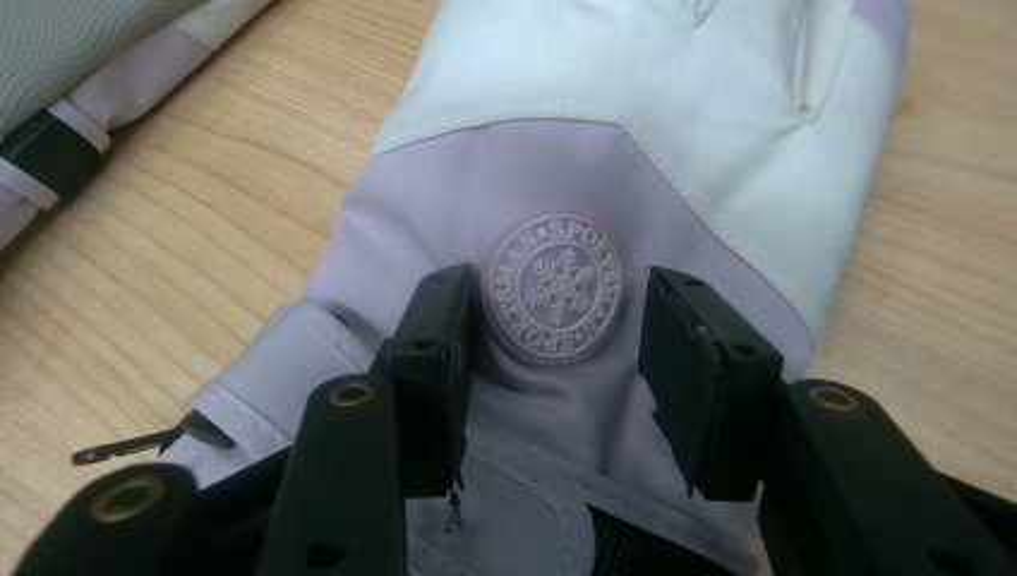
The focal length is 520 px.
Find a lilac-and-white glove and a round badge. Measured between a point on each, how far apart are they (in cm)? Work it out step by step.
Lilac-and-white glove: at (620, 138), depth ≈ 9.9 cm
Round badge: at (552, 282), depth ≈ 9.6 cm
Offset in the image plane ≈ 3.0 cm
Depth offset = 9.9 − 9.6 = 0.3 cm
Total distance = √(offset in the image plane² + depth offset²) = √(3.0² + 0.3²) = 3.0 cm
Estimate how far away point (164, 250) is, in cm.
14.1
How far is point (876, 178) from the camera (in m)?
0.14
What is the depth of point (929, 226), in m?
0.13
